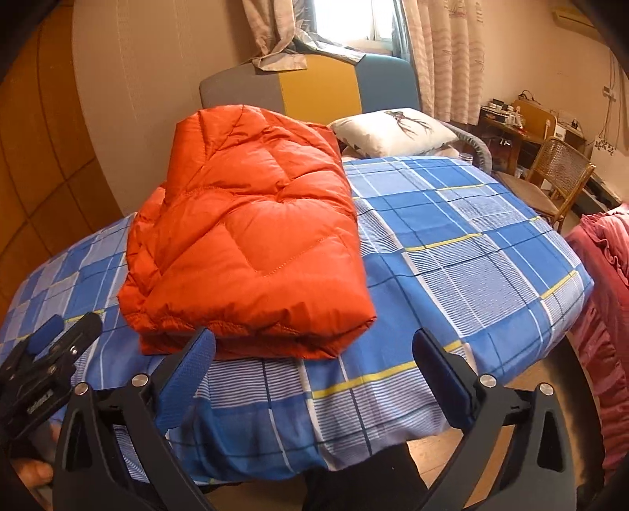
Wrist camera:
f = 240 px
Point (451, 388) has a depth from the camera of 0.070 meters.
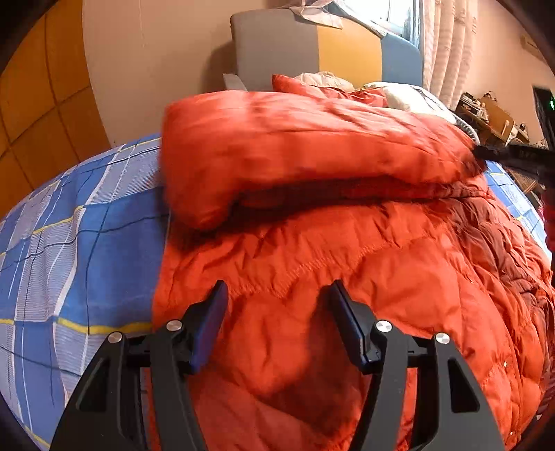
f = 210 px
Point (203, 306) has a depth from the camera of 0.092 meters.
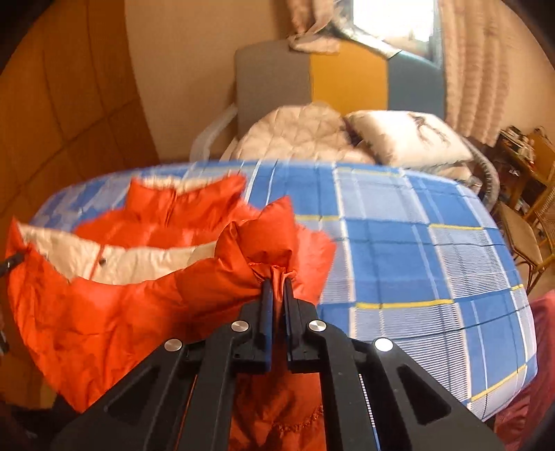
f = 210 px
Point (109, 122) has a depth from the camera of 0.987 meters.
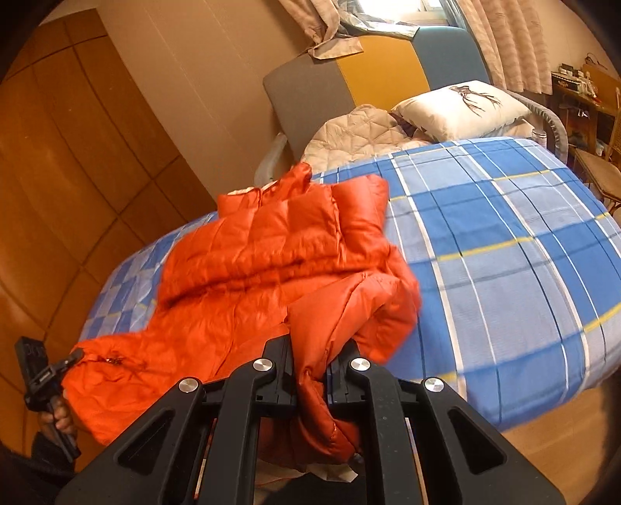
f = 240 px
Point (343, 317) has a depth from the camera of 0.094 meters.
